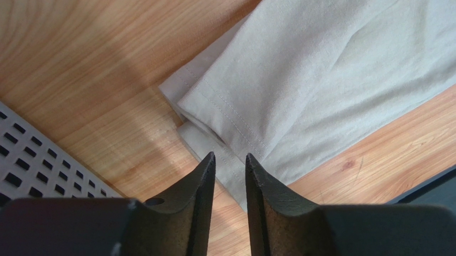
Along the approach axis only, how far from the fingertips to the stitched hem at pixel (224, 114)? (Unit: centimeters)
2.8 centimeters.
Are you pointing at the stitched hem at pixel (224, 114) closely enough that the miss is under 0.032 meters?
Yep.
